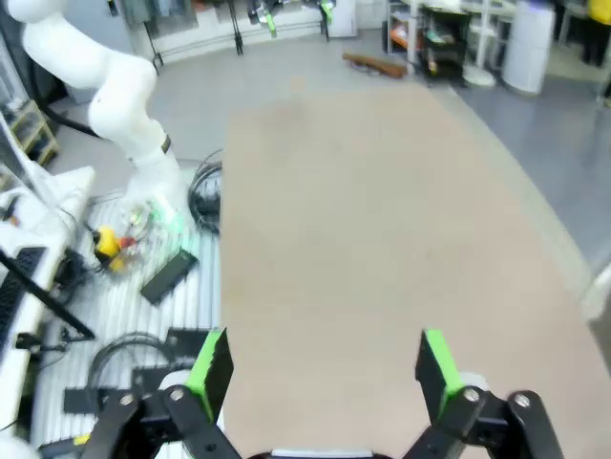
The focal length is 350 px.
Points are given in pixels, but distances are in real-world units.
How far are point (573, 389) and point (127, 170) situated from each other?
2774 mm

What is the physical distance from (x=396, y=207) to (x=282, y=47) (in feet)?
11.820

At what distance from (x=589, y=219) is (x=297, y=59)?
9.793 ft

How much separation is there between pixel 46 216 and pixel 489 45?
376.8 centimetres

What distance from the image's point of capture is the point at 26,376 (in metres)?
0.592

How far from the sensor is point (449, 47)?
2.468 metres

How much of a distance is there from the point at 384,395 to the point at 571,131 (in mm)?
3065

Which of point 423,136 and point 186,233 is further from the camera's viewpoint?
point 186,233

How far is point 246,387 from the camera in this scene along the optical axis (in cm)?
44.7

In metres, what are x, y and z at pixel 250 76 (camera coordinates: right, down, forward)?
(-0.536, -1.539, 3.048)

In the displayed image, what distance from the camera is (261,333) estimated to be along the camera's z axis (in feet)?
1.641

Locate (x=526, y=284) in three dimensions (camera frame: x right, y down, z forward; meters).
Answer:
(0.372, 0.079, 0.498)

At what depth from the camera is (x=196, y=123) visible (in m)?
2.599

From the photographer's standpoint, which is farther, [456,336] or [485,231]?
[485,231]

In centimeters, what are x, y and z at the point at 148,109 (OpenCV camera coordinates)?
(-151.6, -122.6, 292.4)

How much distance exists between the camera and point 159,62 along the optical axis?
3.539 metres

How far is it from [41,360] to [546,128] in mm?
3351

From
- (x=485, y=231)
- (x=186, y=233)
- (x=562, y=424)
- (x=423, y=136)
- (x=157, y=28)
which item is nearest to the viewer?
(x=562, y=424)

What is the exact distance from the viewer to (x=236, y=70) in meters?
3.210

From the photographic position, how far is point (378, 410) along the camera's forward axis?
0.410 metres

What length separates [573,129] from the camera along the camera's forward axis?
2.268 metres

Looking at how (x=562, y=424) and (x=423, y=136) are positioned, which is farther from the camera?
(x=423, y=136)

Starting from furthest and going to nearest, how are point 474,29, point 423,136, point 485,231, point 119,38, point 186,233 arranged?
point 119,38 > point 474,29 > point 186,233 > point 423,136 > point 485,231
